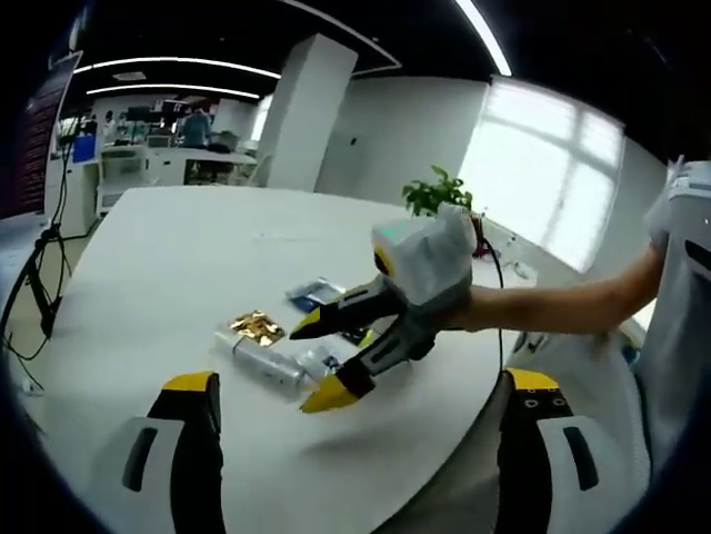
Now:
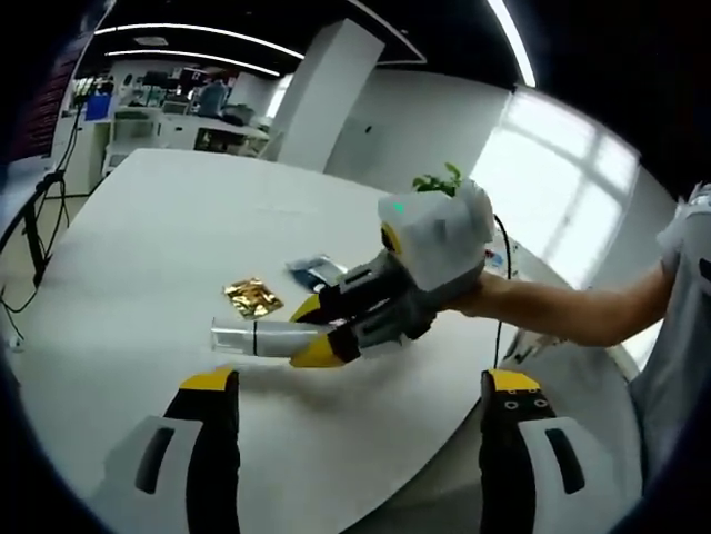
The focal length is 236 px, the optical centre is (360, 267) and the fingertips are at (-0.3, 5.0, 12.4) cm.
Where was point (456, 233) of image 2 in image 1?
[441, 249]
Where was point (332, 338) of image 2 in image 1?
[342, 375]
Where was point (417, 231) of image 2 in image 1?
[405, 252]
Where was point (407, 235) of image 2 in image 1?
[397, 256]
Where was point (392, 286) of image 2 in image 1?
[390, 305]
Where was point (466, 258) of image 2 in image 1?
[453, 271]
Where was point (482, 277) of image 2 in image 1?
[472, 289]
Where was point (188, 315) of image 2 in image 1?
[196, 353]
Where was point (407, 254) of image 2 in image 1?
[398, 273]
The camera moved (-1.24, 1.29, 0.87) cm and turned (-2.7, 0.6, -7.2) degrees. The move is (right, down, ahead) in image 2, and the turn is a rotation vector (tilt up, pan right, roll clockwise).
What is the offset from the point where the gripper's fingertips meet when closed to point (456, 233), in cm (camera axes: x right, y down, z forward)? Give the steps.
Same point in image 1: (441, 249)
Lens distortion: too large to triangulate
Depth ≈ 13.6 cm
Right of the camera ≈ 5.9 cm
Down from the camera ≈ -2.1 cm
Offset = (right, down, depth) − fingertips = (5.9, -2.1, 13.6) − (-0.3, 5.0, 12.4) = (6.2, -7.1, 1.2) cm
Between the fingers? no
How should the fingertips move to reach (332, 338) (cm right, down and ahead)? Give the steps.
Same point in image 1: (342, 375)
Lens distortion: too large to triangulate
Depth ≈ 18.3 cm
Right of the camera ≈ -2.2 cm
Down from the camera ≈ 5.7 cm
Offset = (right, down, depth) − fingertips = (-2.2, 5.7, 18.3) − (-0.3, 5.0, 12.4) = (-1.9, 0.7, 5.9) cm
Between the fingers? no
